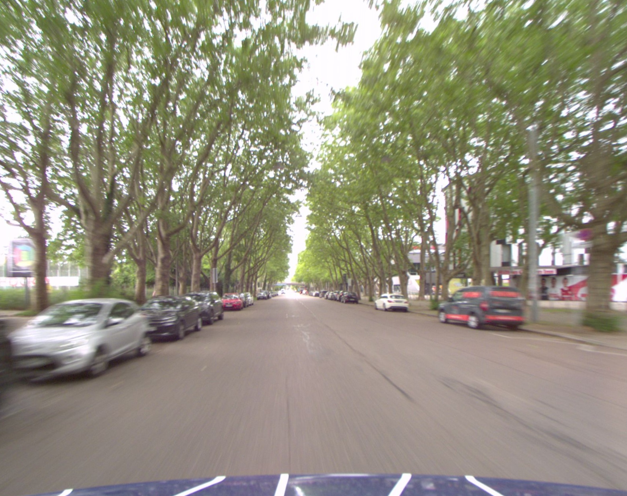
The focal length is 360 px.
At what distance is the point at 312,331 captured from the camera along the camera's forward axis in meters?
14.1

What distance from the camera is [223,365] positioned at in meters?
7.99

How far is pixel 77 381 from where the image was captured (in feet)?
19.6

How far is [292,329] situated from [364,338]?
3.84 metres

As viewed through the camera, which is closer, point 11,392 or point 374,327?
point 11,392

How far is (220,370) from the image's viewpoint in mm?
7483

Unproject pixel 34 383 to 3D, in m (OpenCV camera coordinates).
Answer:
(-4.78, 2.28, 5.57)

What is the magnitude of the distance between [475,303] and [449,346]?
5.26 metres

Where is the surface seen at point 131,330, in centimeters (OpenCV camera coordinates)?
(-427, 191, 795)

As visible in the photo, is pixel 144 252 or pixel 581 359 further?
pixel 144 252

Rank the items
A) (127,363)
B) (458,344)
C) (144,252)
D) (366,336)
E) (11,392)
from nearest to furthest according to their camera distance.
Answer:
(11,392) < (127,363) < (458,344) < (366,336) < (144,252)

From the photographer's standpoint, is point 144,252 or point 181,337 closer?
point 181,337

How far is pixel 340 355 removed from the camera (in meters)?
8.84

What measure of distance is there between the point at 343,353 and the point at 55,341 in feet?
20.8

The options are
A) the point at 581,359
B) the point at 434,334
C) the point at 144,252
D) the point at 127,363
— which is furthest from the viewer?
the point at 144,252

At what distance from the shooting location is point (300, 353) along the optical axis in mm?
9244

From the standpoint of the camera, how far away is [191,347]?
10.7m

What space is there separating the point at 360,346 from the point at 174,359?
5.13m

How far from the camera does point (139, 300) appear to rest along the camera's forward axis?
3322cm

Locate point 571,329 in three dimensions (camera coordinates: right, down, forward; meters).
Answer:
(9.56, 3.12, 14.06)

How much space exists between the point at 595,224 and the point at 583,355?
6.02m

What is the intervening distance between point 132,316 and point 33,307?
20.6m

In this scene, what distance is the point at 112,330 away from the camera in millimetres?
6967
